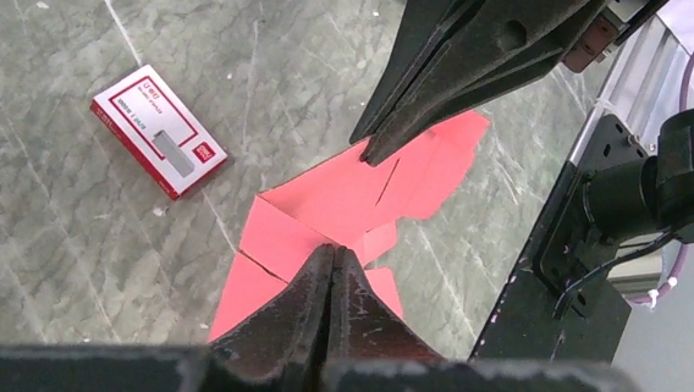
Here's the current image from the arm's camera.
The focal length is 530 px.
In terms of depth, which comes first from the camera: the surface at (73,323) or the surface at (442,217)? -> surface at (73,323)
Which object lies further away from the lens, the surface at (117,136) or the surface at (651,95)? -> surface at (651,95)
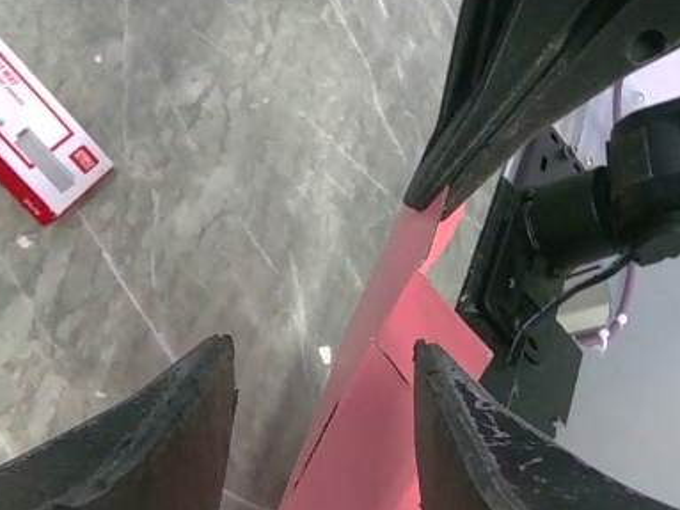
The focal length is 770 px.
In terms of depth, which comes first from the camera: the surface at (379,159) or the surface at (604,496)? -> surface at (604,496)
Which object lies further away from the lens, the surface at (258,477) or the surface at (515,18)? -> surface at (258,477)
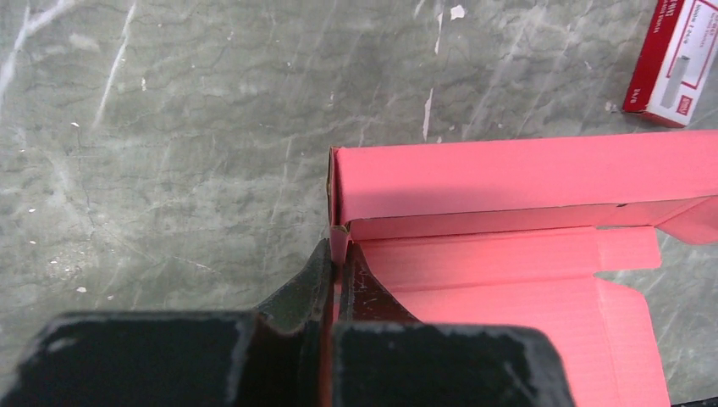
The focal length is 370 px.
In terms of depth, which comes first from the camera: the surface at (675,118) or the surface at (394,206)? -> surface at (394,206)
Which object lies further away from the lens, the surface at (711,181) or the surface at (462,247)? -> surface at (462,247)
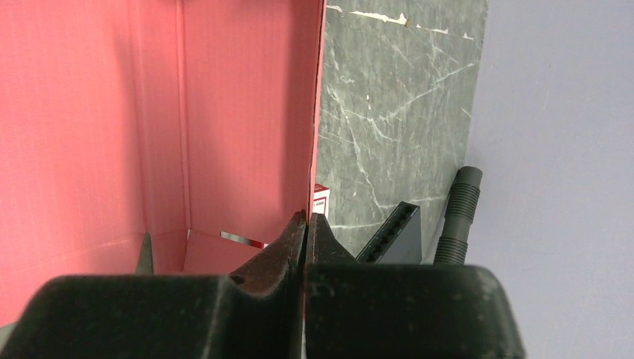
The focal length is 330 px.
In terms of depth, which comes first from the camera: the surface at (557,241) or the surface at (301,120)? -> surface at (301,120)
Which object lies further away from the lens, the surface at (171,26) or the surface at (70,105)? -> surface at (171,26)
